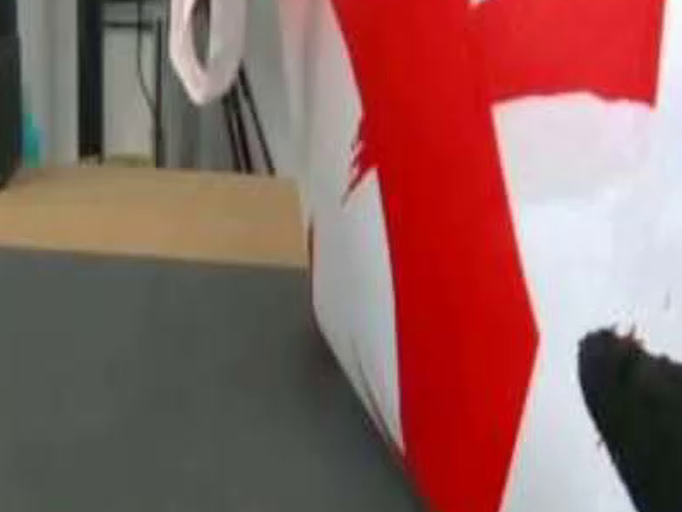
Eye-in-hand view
Prompt: For the spot at 131,24 and the spot at 645,50, how much farther from the camera is the first?
Response: 173.4 cm

Prompt: distance camera the bag at pixel 638,158
Response: 22.0 cm

Prompt: Of the two, the spot at 50,228 and the spot at 437,324, which is closest to the camera?
Response: the spot at 437,324

Prompt: For this image, determine the depth of the spot at 525,475.
Response: 23.9 cm

Prompt: What is the depth value of the spot at 574,240?
Response: 22.6 cm

Prompt: How far away does the spot at 143,440 sit from the point where this was shot?
Response: 34.8 cm

Prompt: How far are the bag at pixel 638,158 and the spot at 50,228 from each other?
Response: 47.7 cm

